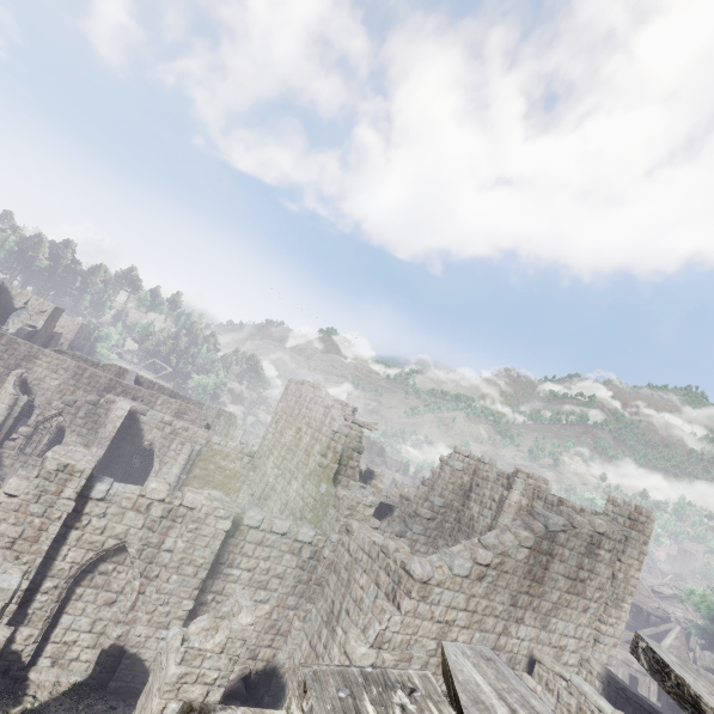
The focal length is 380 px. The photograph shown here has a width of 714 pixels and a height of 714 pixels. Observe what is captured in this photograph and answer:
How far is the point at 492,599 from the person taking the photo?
12414 mm

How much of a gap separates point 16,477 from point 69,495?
156 cm

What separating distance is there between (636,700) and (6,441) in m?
31.3

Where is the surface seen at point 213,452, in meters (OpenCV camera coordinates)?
(-10.01, 6.76, 26.77)

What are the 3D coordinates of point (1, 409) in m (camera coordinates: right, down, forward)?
(-19.85, 3.01, 21.40)

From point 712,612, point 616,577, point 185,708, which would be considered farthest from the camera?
point 712,612

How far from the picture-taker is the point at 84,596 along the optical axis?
1203cm

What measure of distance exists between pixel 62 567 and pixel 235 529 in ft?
16.4

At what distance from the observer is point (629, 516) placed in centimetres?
1537

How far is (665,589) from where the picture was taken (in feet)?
261

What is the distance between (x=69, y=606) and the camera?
39.0 ft

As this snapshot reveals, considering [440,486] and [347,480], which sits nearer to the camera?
[347,480]

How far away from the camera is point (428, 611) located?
37.1 ft

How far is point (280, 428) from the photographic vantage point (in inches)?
1082

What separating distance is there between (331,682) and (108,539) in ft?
46.2

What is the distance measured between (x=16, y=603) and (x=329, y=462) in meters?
11.9

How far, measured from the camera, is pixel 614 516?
51.9 feet

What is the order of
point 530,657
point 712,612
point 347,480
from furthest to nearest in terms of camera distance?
point 712,612
point 347,480
point 530,657

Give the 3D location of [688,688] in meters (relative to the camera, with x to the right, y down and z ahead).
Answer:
(1.92, 1.93, 2.25)

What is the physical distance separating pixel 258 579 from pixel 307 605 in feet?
7.22

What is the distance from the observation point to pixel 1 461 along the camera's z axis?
21.9 m

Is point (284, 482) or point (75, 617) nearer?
point (75, 617)

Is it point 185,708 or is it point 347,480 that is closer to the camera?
point 185,708
